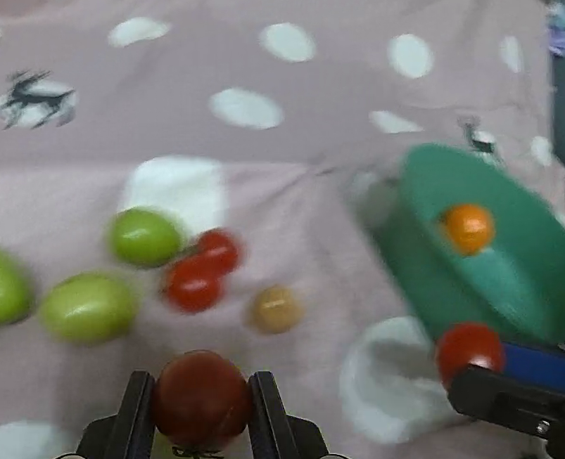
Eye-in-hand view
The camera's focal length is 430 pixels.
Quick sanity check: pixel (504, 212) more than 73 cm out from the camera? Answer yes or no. No.
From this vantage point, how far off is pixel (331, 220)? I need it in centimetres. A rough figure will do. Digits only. 29
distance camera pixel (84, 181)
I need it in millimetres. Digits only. 241
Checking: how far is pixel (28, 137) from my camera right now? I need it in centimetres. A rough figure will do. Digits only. 28
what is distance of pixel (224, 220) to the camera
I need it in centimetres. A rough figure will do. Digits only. 29
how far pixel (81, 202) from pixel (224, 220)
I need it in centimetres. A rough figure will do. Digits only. 9
